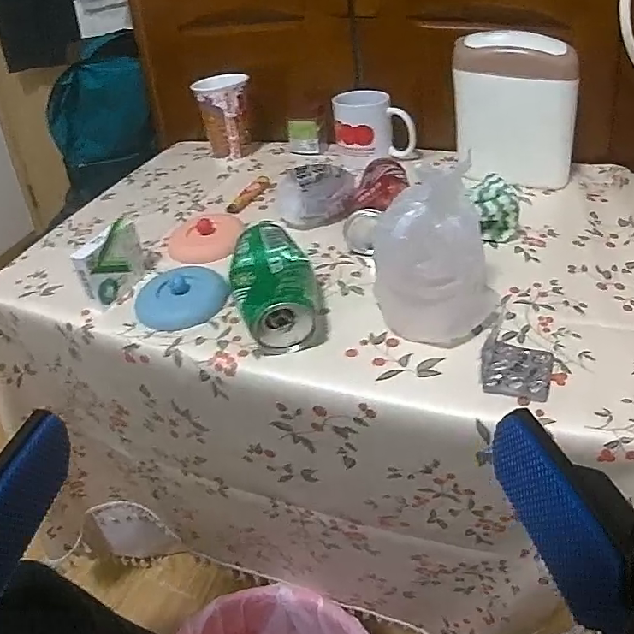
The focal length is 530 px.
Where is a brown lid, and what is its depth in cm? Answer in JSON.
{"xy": [518, 64], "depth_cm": 55.3}
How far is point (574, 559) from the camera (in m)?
0.07
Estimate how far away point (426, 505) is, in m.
0.43
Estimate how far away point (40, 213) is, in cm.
229.9
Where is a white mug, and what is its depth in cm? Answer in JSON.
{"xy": [364, 123], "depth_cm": 70.3}
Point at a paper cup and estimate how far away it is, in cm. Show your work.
Pixel: (222, 114)
Endpoints: (219, 74), (219, 157)
Span in the image = 157 - 74 = 83 px
Actual span ≈ 13.2 cm
Distance from the camera = focal length * actual span / span in the image = 530 * 13.2 / 83 = 84.3 cm
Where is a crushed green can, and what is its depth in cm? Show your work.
Pixel: (275, 287)
Endpoints: (234, 306), (314, 272)
Span in the image = sqrt((314 - 234)^2 + (306 - 272)^2) = 87 px
Actual span ≈ 7.6 cm
Distance from the camera = focal length * actual span / span in the image = 530 * 7.6 / 87 = 46.3 cm
